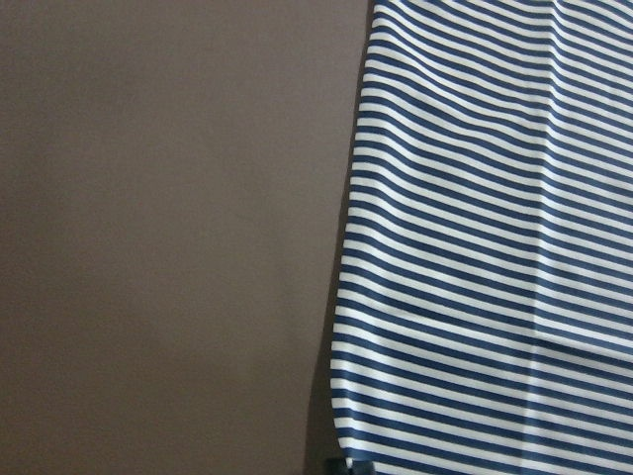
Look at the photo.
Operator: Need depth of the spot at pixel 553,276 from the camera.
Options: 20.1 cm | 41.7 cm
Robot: 20.1 cm
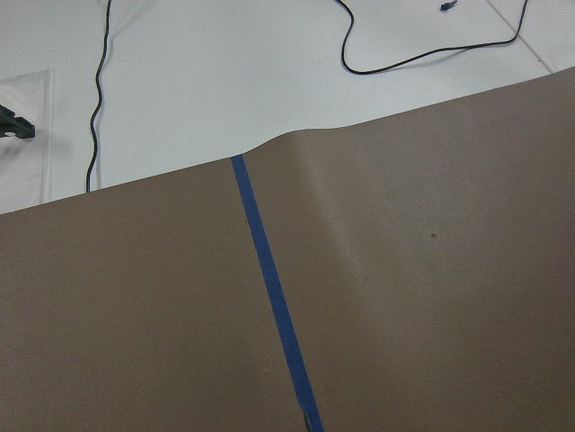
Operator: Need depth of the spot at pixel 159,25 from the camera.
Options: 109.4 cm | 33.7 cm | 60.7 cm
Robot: 60.7 cm
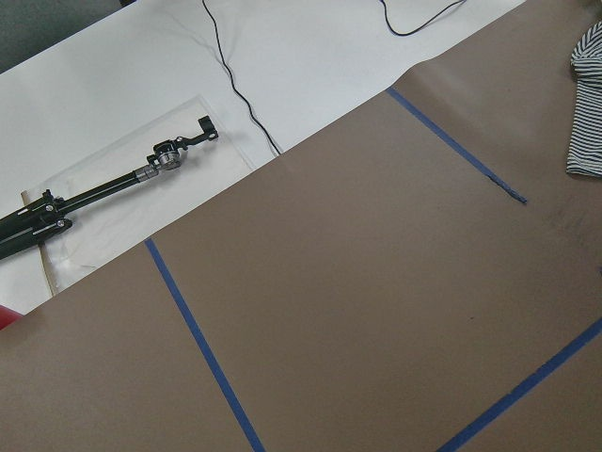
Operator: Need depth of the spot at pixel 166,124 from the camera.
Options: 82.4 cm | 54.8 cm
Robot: 82.4 cm
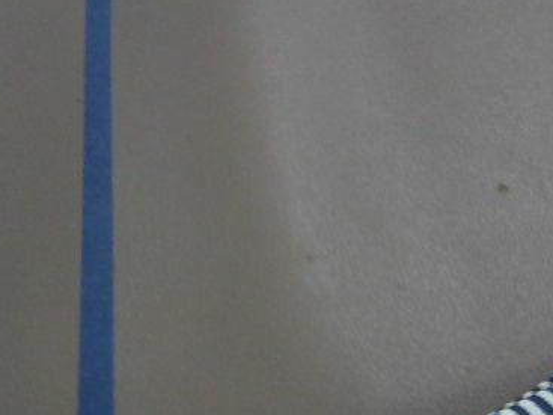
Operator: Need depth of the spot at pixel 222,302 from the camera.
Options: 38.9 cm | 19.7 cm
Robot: 19.7 cm
